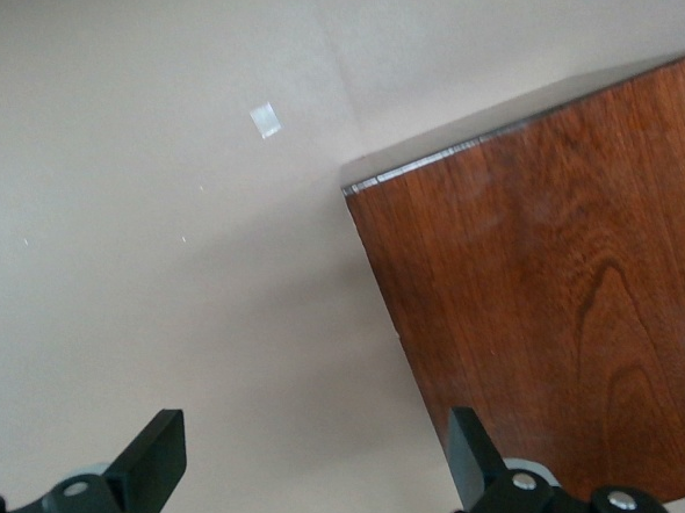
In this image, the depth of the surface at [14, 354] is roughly 55 centimetres.
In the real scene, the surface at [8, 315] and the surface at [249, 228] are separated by 31 centimetres, point to point.
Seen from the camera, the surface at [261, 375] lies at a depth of 56 centimetres.
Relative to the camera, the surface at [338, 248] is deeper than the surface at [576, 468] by 16 centimetres.
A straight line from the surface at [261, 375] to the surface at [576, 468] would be 35 centimetres long.
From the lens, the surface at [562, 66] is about 47 centimetres away.
